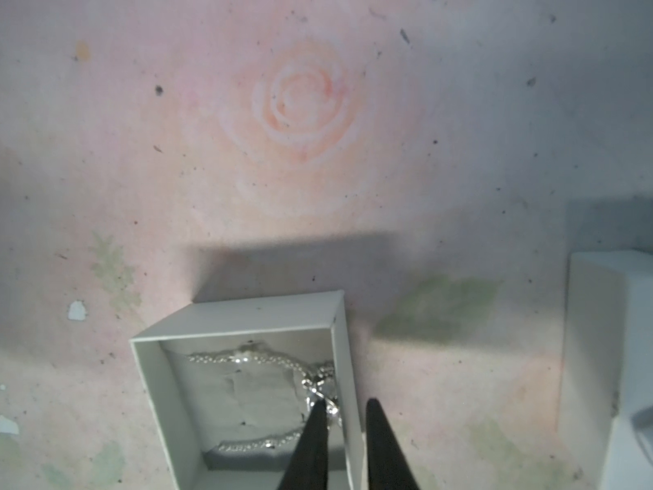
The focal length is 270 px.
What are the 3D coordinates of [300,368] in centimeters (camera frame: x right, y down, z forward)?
(-1.1, 5.0, 11.9)

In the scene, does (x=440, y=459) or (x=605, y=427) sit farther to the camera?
(x=440, y=459)

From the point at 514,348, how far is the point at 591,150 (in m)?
0.073

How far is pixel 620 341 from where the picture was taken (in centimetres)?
7.9

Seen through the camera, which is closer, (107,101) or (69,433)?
(107,101)

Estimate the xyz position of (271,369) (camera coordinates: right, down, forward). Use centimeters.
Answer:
(-2.4, 5.1, 12.1)

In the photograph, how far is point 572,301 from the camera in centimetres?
9.8

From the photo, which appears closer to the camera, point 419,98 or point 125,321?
point 419,98

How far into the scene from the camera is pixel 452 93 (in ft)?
0.311

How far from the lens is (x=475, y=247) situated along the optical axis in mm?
103

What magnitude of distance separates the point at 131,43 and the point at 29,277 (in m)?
0.114

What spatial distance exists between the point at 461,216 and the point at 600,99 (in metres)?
0.054

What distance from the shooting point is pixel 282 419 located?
12.6cm

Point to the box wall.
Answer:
[342, 339]

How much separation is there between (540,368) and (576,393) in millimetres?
13

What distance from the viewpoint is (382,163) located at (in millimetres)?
103

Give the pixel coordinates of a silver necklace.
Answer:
(242,358)

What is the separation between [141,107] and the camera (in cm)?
11.5

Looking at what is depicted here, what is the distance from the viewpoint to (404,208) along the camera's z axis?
0.343 feet
